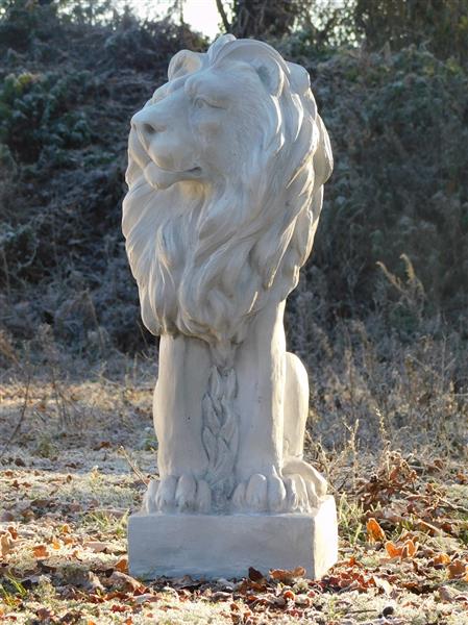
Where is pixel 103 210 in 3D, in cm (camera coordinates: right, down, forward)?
(-137, -107, 1983)

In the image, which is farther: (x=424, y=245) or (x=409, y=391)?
(x=424, y=245)

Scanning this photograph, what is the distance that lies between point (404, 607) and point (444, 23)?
52.3 feet

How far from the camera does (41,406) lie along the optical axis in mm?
12701

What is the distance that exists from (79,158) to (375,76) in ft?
11.6

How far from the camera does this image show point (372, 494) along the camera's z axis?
7.88m

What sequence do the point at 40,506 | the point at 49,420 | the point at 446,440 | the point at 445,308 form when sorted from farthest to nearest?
the point at 445,308, the point at 49,420, the point at 446,440, the point at 40,506

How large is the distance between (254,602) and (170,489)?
24.8 inches

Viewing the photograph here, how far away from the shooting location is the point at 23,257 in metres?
19.0

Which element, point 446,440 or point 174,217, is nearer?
point 174,217

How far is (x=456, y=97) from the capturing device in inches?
682

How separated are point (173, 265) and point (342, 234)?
1121 centimetres

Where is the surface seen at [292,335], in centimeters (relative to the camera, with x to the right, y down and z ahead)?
(47, 19, 1502)

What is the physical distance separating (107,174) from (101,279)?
1.48 metres

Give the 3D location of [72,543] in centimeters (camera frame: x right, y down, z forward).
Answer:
(-58, 83, 673)

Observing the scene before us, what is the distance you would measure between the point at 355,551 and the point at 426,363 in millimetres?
5093

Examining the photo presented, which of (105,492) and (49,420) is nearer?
(105,492)

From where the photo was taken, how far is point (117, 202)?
19.8 m

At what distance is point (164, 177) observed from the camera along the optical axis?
5649mm

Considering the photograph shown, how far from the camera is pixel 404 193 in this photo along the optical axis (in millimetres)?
16559

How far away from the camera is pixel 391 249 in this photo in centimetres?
1613

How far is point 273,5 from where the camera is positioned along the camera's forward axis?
2195 cm

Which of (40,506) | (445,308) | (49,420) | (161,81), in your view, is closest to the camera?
(40,506)
